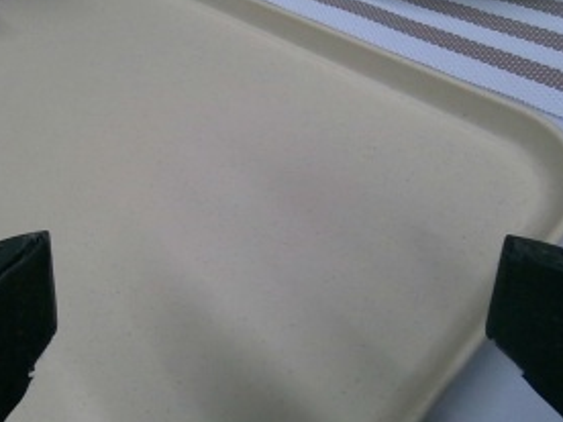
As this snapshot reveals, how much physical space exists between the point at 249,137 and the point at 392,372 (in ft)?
0.341

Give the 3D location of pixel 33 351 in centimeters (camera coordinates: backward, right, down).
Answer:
(-7.4, -4.4, 2.5)

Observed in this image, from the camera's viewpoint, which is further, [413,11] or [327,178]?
[413,11]

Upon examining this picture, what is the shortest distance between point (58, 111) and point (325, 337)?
0.167 metres

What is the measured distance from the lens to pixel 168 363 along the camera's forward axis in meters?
0.135

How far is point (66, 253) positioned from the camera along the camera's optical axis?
16.1 cm

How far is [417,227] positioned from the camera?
15.5 cm

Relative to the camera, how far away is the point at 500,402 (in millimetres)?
125

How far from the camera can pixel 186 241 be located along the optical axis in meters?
0.159

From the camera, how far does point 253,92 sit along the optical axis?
199 mm

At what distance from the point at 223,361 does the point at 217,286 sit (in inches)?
1.00

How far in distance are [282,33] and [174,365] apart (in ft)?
0.529

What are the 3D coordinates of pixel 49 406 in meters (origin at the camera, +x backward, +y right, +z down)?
(-0.130, -0.072, 0.061)

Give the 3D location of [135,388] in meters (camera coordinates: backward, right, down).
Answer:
(-0.131, -0.045, 0.055)

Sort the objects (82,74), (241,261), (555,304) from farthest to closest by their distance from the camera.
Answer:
1. (82,74)
2. (241,261)
3. (555,304)

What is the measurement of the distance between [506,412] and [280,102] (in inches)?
5.36

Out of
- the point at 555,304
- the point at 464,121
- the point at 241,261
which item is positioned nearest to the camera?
the point at 555,304

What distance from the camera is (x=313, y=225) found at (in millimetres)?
159

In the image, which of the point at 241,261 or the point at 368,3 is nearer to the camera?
the point at 241,261

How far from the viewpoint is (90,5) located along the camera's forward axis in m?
0.259

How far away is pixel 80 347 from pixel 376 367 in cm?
9.4

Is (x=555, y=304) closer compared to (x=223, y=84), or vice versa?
(x=555, y=304)

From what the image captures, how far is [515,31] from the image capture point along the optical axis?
212 mm
